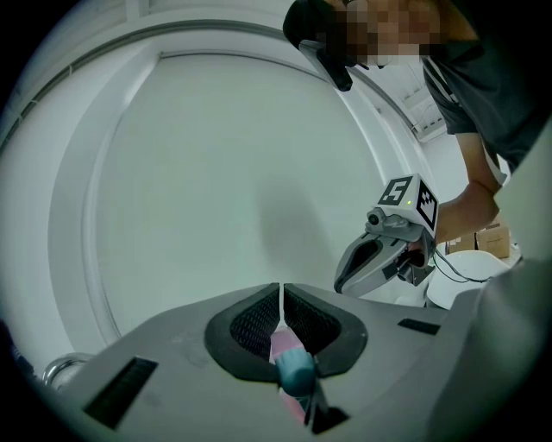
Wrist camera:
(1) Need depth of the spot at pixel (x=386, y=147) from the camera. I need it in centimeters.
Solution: 67.9 centimeters
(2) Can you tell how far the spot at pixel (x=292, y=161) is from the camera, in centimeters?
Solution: 48.9 centimeters
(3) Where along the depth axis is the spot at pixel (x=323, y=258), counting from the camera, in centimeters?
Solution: 46.9 centimeters
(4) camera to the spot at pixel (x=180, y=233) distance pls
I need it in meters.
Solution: 0.323 meters
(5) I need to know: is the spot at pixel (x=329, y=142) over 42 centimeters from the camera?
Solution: yes
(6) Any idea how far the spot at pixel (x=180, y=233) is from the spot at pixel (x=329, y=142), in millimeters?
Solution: 766 millimeters
